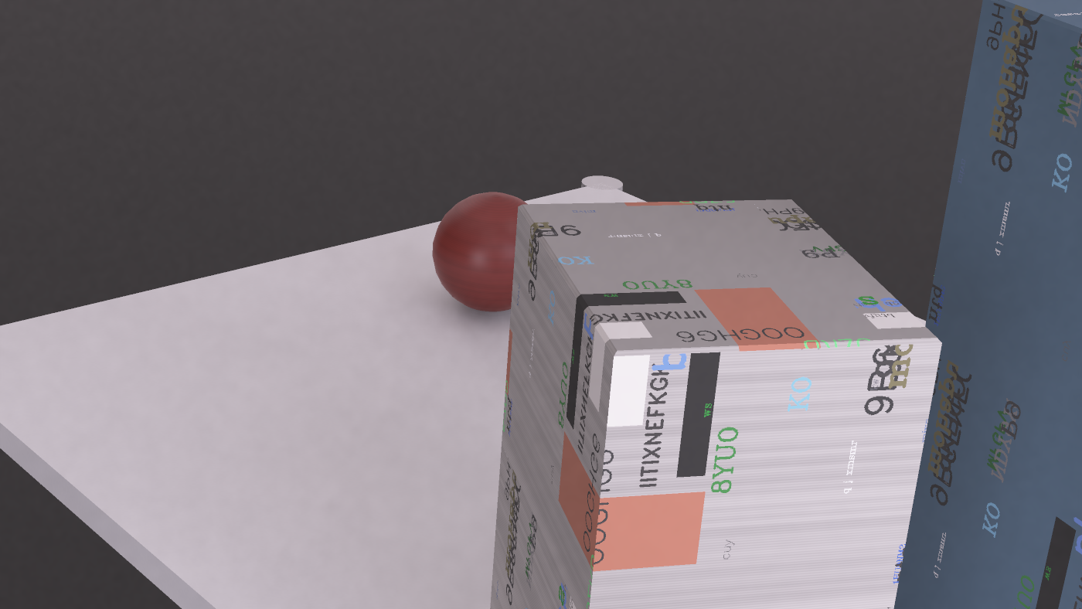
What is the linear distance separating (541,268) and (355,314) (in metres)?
0.251

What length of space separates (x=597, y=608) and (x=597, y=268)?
6.8 cm

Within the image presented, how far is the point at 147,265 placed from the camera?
6.999 feet

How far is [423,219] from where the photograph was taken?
235.1 cm

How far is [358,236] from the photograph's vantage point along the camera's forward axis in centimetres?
227.6

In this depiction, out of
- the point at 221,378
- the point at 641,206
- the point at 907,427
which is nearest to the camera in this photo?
the point at 907,427

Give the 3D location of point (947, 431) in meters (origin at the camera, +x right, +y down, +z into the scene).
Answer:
(0.095, 0.030, 0.396)

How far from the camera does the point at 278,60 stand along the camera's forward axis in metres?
3.024

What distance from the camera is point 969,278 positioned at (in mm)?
382

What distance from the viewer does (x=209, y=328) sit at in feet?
1.908

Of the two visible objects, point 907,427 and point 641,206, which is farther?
point 641,206

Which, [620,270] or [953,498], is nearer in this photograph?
[620,270]

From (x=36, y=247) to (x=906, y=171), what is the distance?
1344mm

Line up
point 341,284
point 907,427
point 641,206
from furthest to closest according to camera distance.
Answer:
point 341,284 > point 641,206 > point 907,427

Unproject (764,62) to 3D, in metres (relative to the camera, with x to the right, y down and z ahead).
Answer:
(0.428, -0.462, 3.246)

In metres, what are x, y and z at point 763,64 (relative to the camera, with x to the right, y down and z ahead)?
(0.426, -0.458, 3.235)

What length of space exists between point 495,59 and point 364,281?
2541mm

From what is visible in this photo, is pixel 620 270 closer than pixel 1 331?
Yes

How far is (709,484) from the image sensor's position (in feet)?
1.070

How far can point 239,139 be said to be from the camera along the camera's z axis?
260.9 centimetres

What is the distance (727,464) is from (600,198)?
0.413m

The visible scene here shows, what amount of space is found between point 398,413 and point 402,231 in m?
0.158

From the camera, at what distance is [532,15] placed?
3.462 m
